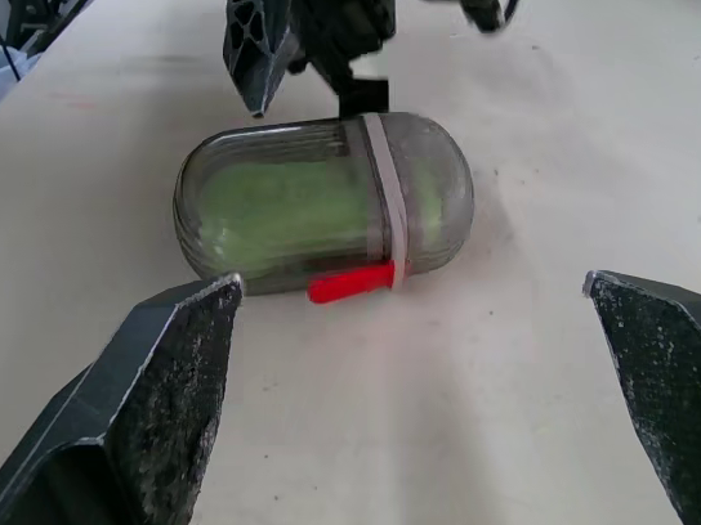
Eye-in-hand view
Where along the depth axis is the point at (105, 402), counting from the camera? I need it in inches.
2.4 inches
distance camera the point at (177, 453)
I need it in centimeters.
7.2 centimeters
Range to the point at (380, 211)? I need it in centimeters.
17.9 centimeters
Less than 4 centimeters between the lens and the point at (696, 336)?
No
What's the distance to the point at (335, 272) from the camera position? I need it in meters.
0.185 meters
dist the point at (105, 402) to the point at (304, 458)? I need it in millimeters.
103 millimeters
